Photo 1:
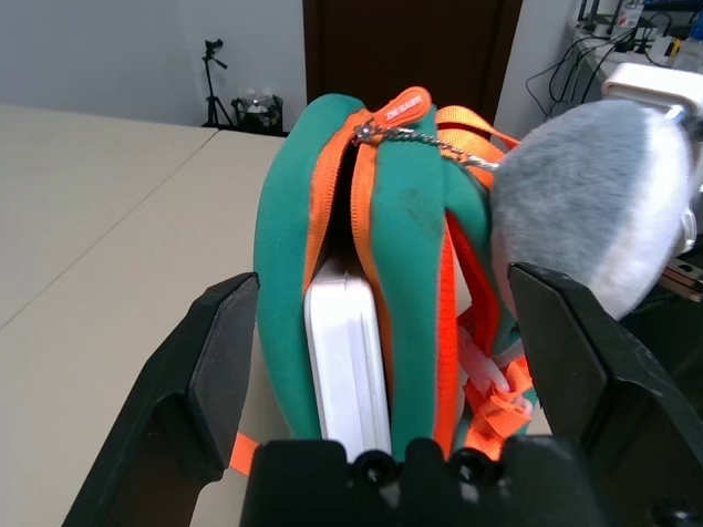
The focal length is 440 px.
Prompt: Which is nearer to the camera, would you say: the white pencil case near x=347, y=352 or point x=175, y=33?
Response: white pencil case near x=347, y=352

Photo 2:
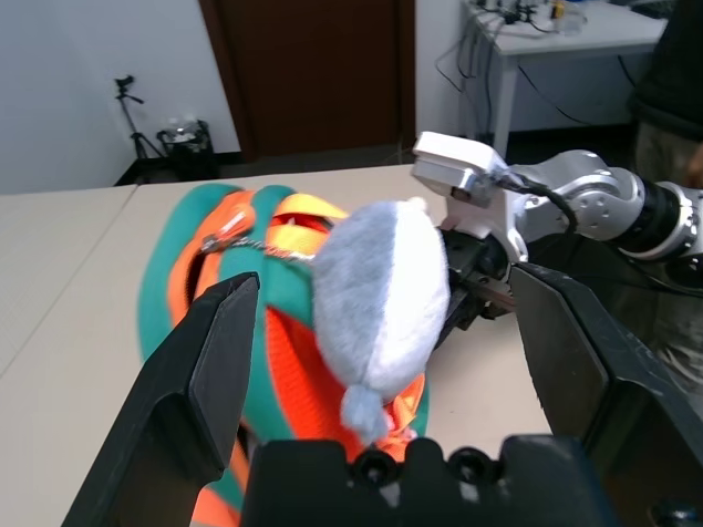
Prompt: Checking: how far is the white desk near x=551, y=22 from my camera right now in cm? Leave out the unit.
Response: 148.2

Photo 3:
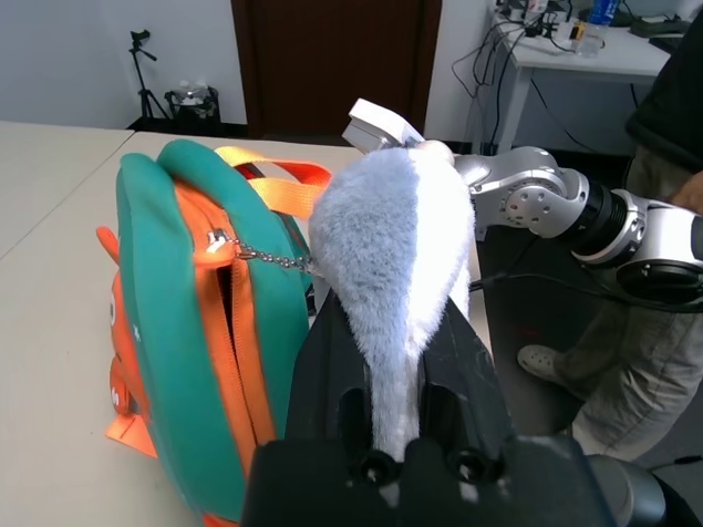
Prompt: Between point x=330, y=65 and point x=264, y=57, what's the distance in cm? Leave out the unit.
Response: 34.2

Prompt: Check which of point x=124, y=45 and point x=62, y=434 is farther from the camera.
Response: point x=124, y=45

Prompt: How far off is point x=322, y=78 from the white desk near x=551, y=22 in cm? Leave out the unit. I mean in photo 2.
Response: 112.0

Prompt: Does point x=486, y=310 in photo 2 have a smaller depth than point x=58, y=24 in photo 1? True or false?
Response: true

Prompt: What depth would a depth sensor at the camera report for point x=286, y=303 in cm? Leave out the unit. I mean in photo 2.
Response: 21.1

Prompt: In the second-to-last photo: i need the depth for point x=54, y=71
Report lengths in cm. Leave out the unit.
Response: 190.7

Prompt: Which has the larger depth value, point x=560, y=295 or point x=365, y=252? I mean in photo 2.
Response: point x=365, y=252

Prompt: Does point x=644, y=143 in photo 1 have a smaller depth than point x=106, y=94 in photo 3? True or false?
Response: true

